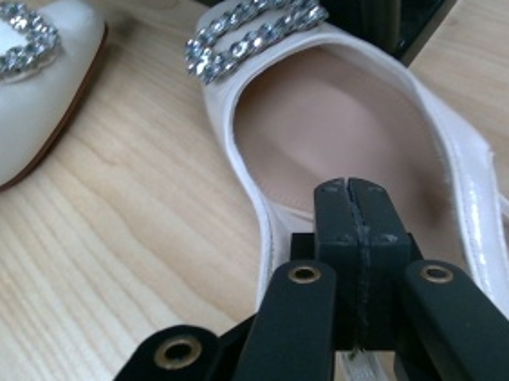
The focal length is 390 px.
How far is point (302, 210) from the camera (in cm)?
16.3
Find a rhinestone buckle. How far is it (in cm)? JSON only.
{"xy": [210, 64], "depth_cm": 16.3}
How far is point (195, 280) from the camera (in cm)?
16.5
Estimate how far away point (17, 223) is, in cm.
19.4
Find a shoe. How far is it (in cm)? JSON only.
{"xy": [13, 60], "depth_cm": 17.5}
